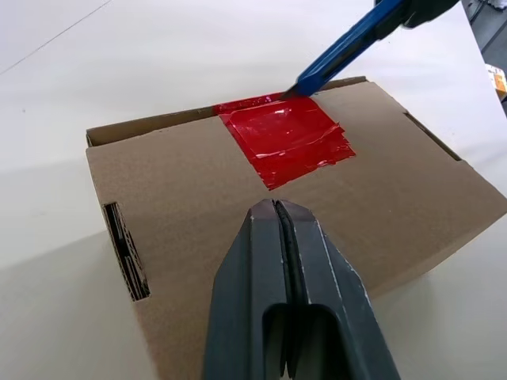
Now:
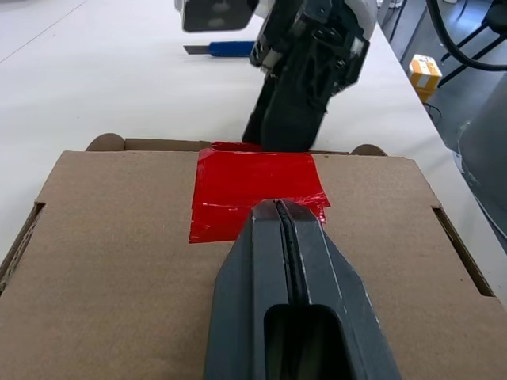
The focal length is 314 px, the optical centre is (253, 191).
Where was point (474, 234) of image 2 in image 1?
out of view
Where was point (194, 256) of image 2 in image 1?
hidden
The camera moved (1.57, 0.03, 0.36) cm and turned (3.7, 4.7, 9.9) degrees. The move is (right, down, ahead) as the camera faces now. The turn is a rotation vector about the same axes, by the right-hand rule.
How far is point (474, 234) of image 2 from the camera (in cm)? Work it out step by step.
Same point in image 1: out of view, so can't triangulate
Depth ≈ 22.0 cm
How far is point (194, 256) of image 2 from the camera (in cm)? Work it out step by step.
Same point in image 1: hidden, so can't triangulate
Depth ≈ 9.7 cm
